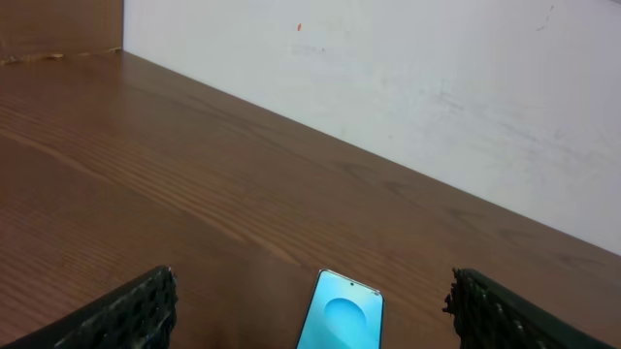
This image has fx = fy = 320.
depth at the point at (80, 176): 32.7 cm
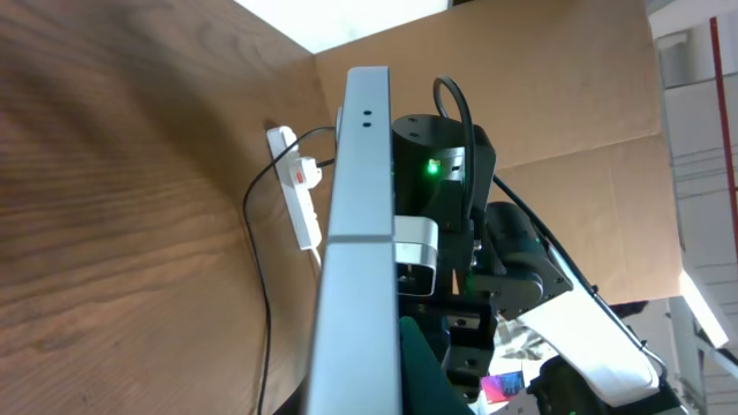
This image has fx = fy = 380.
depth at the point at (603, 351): 31.8 cm
